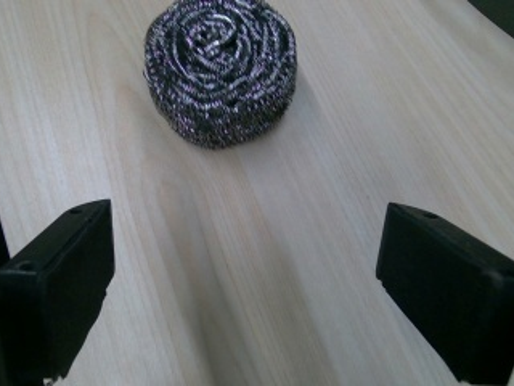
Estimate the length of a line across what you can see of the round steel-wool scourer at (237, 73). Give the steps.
Actual size ≈ 5.4 cm
Edges: (145, 73), (294, 73)
Apparent size = 294 − 145 = 149 px
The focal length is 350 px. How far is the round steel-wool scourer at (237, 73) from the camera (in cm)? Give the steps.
Distance from the camera = focal length × actual size ÷ apparent size = 350 × 5.4 ÷ 149 = 12.7 cm
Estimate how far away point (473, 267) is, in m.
0.066
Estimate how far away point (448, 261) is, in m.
0.071
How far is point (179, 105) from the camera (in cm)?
12.4
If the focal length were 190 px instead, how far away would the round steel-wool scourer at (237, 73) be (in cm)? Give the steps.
Distance from the camera = focal length × actual size ÷ apparent size = 190 × 5.4 ÷ 149 = 6.9 cm
